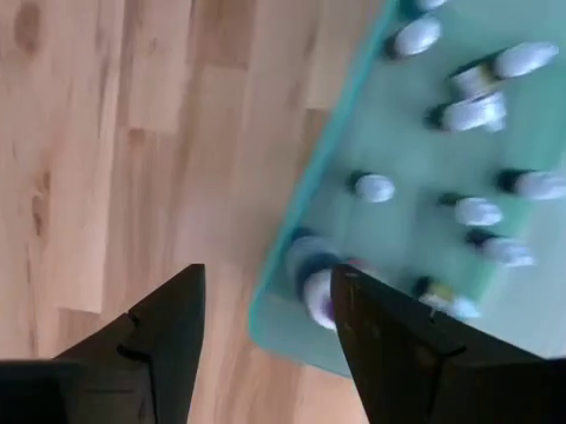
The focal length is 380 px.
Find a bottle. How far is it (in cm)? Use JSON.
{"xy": [498, 247], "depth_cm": 26.5}
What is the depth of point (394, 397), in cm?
7.3
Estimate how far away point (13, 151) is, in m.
0.276
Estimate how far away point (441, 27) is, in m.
0.257
